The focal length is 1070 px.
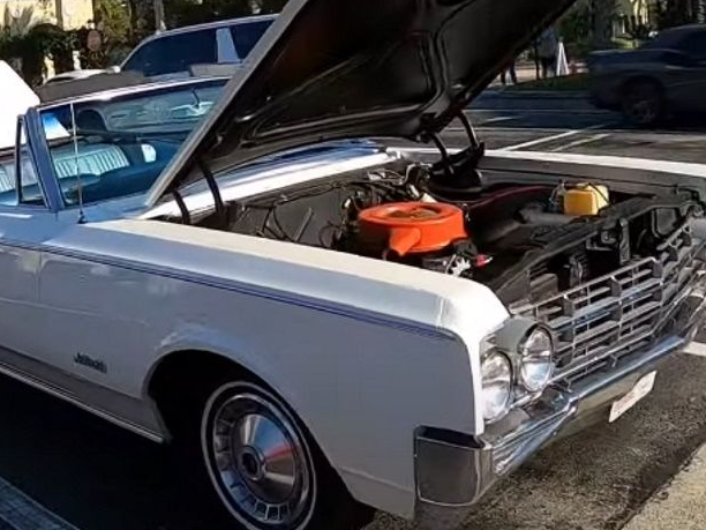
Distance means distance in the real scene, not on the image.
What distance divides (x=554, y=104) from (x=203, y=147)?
1611 cm

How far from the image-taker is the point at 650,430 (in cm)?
453

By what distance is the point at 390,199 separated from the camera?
4.79 metres

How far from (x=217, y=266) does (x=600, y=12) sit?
2821 centimetres

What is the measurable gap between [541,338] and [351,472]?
69 centimetres

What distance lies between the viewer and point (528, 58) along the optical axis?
29968 millimetres

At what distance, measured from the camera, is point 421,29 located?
430 cm

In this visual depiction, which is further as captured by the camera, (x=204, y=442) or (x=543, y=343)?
(x=204, y=442)

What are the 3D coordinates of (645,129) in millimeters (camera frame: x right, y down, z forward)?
(3830, -1779, 14242)

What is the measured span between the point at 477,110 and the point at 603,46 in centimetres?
1200

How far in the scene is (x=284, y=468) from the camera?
11.7 feet

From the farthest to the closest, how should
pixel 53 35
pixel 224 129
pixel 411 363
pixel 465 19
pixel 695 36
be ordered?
pixel 53 35 > pixel 695 36 > pixel 465 19 > pixel 224 129 > pixel 411 363

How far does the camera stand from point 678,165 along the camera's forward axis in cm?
483

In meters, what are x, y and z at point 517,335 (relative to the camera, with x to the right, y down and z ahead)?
(0.46, 0.20, 3.05)

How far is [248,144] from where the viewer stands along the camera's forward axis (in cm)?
411

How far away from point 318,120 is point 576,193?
109 cm

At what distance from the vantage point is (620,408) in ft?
11.9

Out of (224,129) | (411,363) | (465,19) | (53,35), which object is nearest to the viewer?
(411,363)

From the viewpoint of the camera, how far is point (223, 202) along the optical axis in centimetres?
420

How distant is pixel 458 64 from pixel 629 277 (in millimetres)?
1604

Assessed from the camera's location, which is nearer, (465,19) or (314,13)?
(314,13)

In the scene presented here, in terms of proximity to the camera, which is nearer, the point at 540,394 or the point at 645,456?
the point at 540,394

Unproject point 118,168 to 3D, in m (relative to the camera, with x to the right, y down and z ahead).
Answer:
(-1.01, -0.42, 4.52)
